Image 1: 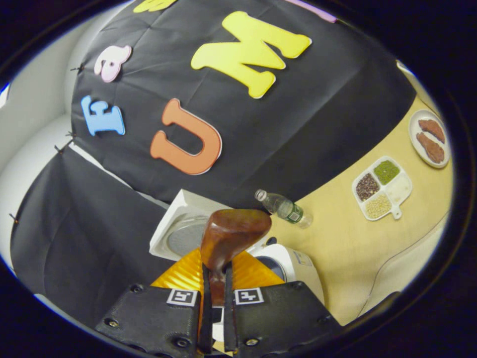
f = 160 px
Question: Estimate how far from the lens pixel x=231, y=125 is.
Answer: ~50.3 cm

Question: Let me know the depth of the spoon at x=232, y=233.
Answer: ~6.9 cm

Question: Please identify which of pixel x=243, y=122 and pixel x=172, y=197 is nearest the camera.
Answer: pixel x=243, y=122

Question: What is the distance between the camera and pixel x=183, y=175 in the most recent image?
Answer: ~62.9 cm

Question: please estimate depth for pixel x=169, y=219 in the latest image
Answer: ~24.2 cm

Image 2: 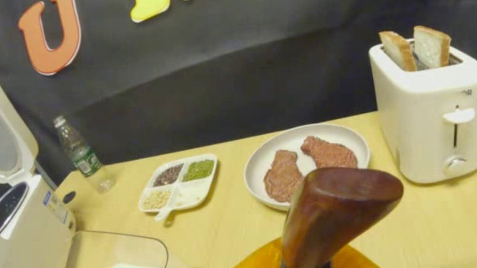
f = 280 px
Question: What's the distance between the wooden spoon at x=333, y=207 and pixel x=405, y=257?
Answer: ~22.3 cm

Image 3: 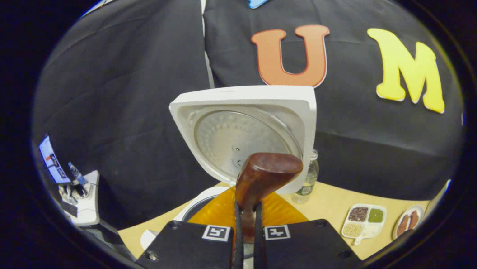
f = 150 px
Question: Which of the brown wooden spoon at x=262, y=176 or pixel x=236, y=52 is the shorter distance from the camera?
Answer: the brown wooden spoon at x=262, y=176

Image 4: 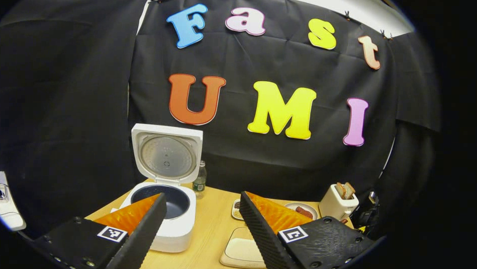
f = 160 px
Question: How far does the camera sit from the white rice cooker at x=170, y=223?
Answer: ~30.6 cm

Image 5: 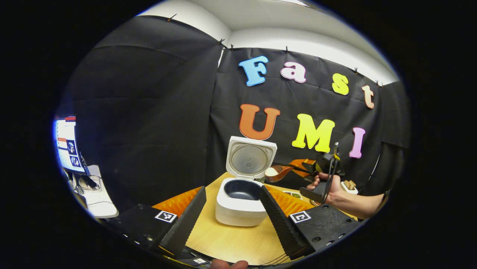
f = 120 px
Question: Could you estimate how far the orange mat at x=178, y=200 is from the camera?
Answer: ~9.2 cm

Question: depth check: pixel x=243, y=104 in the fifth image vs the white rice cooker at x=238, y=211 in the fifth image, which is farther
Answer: pixel x=243, y=104 in the fifth image

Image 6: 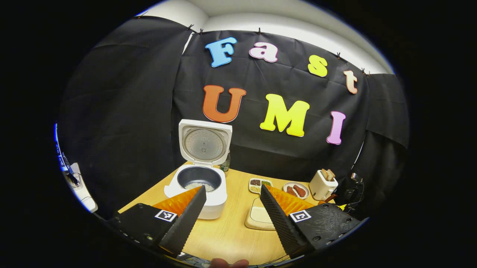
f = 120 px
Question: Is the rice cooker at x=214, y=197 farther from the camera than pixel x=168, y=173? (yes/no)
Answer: no

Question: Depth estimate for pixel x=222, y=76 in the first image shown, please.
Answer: ~40.4 cm

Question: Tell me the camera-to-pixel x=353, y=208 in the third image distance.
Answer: ~28.4 cm

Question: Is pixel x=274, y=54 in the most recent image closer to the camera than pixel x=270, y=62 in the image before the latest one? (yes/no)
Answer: yes

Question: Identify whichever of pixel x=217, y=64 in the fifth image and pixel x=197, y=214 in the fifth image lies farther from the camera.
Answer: pixel x=217, y=64 in the fifth image

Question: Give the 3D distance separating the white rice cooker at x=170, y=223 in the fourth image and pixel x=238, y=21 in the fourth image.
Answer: ~101.6 cm

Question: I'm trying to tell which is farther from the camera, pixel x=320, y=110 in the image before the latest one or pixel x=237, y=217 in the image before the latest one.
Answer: pixel x=320, y=110 in the image before the latest one

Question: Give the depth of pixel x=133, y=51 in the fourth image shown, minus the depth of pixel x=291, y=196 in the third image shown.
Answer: 23.7 cm

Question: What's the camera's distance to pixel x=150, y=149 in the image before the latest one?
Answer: ~55.3 cm

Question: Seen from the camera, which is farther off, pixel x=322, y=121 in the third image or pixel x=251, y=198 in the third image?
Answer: pixel x=322, y=121 in the third image

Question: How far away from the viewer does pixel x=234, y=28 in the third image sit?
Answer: ~44.2 cm

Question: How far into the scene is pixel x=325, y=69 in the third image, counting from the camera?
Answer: ~36.8 cm

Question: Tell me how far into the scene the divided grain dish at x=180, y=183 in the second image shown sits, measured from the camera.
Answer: ~47.6 cm

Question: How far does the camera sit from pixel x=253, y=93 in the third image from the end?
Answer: ~75.3 cm

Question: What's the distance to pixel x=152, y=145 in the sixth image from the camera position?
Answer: ~68.2 cm

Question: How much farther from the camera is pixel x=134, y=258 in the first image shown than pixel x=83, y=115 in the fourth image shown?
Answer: 27.7 cm

